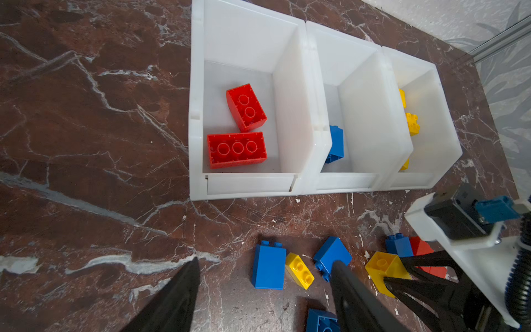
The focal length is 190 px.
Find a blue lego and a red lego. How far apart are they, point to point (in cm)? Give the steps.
Blue lego: at (270, 255), depth ~ 20.0 cm
Red lego: at (249, 116), depth ~ 23.0 cm
Gap in the image plane ~ 14.8 cm
Depth gap = 23.0 - 20.0 = 3.0 cm
Total distance = sqrt(gap in the image plane**2 + depth gap**2) = sqrt(14.8**2 + 3.0**2) = 15.1 cm
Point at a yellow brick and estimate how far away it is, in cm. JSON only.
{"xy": [296, 266], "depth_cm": 20.0}
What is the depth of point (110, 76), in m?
0.20
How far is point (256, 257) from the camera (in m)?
0.20
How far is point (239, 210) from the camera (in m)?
0.22
